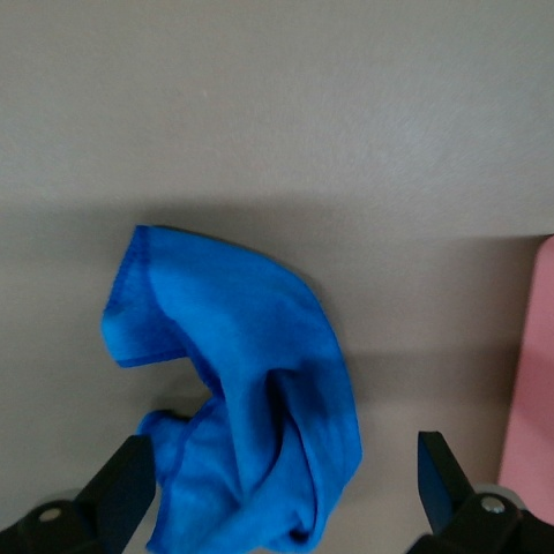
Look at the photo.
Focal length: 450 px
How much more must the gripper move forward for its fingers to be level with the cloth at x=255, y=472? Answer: 4 cm
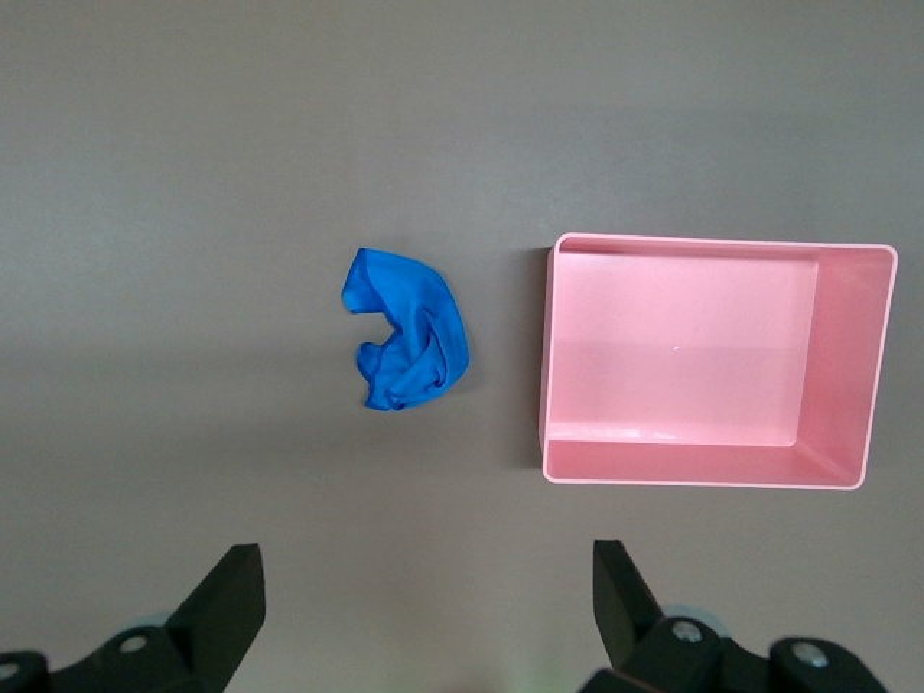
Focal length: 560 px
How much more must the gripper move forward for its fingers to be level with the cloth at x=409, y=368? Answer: 44 cm
